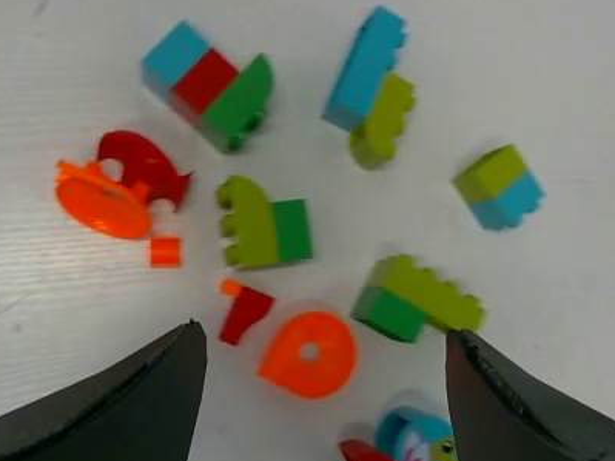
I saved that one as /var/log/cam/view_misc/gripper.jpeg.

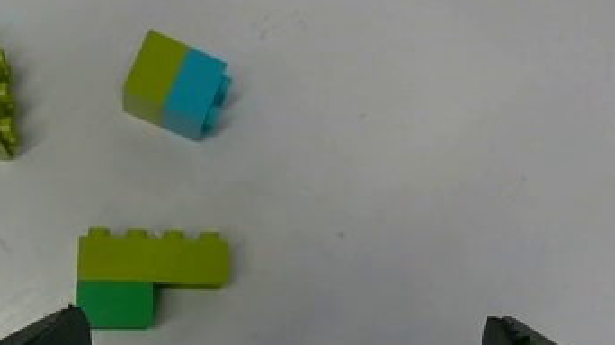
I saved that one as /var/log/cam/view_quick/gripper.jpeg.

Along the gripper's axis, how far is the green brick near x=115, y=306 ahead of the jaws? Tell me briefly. Close to 8.5 cm.
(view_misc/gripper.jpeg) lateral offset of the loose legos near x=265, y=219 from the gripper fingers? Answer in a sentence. It's 3.8 cm to the left.
